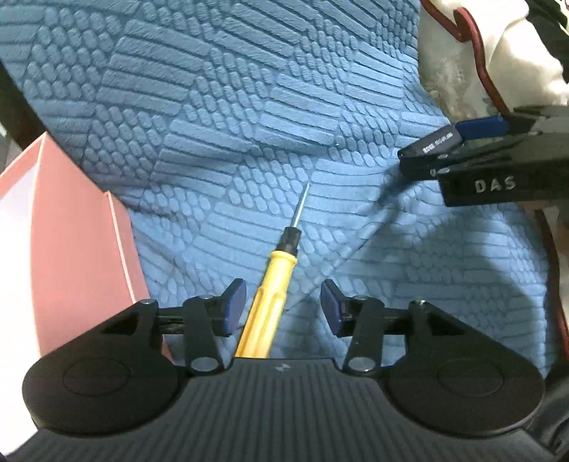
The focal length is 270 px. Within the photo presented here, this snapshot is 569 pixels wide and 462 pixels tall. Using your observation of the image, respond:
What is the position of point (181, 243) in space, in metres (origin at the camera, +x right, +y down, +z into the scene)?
(-0.076, 0.015, 0.187)

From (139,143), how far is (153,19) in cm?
8.4

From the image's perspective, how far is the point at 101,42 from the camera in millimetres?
94

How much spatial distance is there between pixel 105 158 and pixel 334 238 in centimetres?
16.9

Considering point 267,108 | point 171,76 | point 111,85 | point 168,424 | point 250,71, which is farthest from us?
point 267,108

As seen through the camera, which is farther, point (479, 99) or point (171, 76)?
point (479, 99)

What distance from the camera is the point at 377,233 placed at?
186 millimetres

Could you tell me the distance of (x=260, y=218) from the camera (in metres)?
0.194

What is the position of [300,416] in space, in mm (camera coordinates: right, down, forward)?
(3, 39, 43)

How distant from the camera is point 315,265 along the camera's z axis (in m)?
0.179

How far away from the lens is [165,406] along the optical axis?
42mm

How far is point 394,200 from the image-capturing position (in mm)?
196

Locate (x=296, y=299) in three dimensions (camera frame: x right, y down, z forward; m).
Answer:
(0.008, 0.050, 0.171)

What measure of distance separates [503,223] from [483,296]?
7.5cm

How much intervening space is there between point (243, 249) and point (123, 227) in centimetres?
9.0

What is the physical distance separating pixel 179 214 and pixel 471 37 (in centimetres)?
31.5

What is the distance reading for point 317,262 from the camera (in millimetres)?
180

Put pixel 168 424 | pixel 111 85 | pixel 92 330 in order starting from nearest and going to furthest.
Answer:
pixel 168 424
pixel 92 330
pixel 111 85

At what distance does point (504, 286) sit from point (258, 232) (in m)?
0.206

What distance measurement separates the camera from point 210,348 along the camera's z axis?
6.6 centimetres

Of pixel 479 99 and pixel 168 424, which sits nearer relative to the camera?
pixel 168 424

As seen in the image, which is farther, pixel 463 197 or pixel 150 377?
pixel 463 197

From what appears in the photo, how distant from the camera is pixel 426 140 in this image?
193 millimetres
